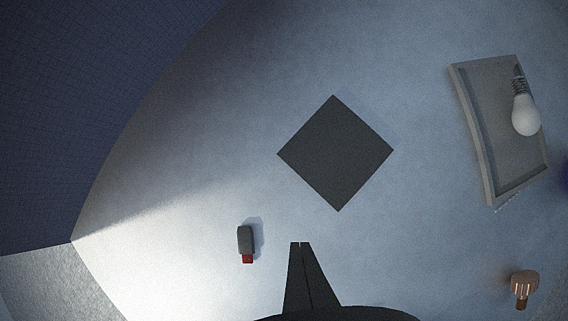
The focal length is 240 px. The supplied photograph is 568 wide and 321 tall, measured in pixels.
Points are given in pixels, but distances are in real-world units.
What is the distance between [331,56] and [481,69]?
217mm

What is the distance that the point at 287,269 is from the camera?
0.258m

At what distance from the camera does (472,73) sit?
0.238 metres

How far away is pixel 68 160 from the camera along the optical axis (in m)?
0.236

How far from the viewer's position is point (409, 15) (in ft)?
0.847

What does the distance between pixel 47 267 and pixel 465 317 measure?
95.97 inches

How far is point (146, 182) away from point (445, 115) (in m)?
0.397

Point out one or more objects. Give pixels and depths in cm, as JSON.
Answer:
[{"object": "bolt", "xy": [521, 285], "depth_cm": 17.6}, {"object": "tray", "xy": [495, 128], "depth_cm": 22.9}, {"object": "tile", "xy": [335, 152], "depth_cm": 25.3}, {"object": "bulb", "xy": [524, 108], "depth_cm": 18.9}, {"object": "plug", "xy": [246, 243], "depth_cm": 25.9}]

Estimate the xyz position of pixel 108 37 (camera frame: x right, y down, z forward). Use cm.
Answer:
(-18.9, -13.4, 18.8)

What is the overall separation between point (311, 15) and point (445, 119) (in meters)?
0.216

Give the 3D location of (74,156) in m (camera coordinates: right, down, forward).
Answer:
(-0.288, -0.006, 0.242)

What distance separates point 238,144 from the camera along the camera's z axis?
27.6cm

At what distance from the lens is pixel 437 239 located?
0.773 feet

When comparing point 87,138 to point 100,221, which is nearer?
point 87,138

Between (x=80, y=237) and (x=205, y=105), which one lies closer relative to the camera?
(x=205, y=105)

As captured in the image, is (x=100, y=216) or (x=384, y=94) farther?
(x=100, y=216)

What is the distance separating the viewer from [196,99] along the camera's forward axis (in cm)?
28.9

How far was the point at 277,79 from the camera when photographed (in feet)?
0.904
